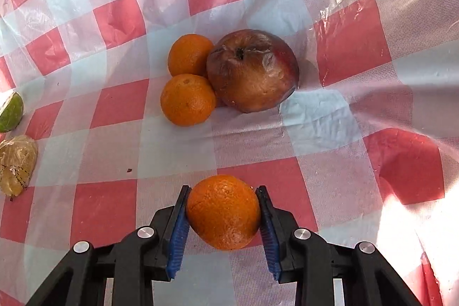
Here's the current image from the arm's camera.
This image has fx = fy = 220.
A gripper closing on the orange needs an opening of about 0.037 m.
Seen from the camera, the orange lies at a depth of 0.091 m.
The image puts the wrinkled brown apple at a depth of 0.131 m.
